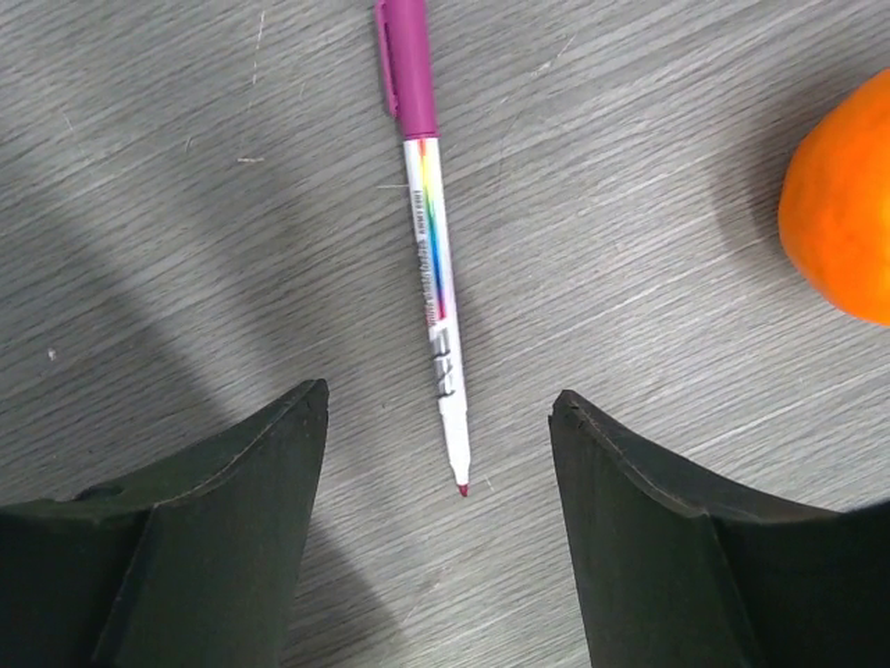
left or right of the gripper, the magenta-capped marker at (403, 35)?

Left

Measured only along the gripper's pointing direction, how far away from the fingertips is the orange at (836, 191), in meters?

Around 0.042 m

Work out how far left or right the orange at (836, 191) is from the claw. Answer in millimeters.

Right 109 mm

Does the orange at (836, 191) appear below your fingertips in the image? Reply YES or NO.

NO

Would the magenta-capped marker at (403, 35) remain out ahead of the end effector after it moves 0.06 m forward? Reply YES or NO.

YES

